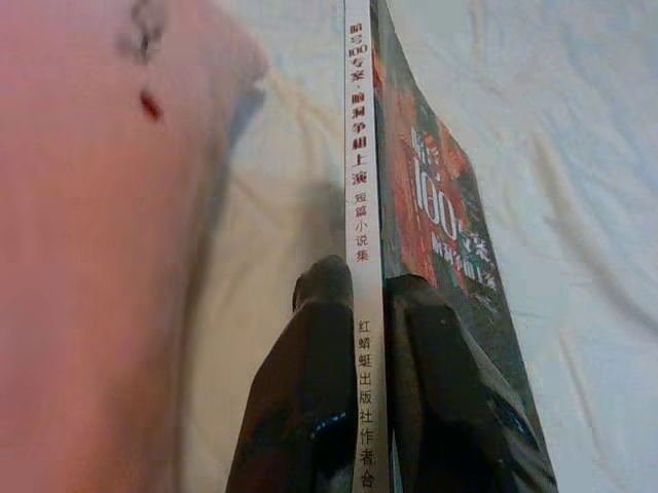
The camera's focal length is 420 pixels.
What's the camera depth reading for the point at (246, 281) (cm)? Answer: 21.6 cm.
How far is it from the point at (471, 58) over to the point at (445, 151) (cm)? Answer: About 24.0 cm, straight-line.
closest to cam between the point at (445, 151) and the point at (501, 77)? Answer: The point at (445, 151) is the nearer one.
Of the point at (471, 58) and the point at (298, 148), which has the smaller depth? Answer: Pretty sure it's the point at (298, 148).
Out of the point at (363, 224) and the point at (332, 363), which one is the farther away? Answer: It's the point at (363, 224).
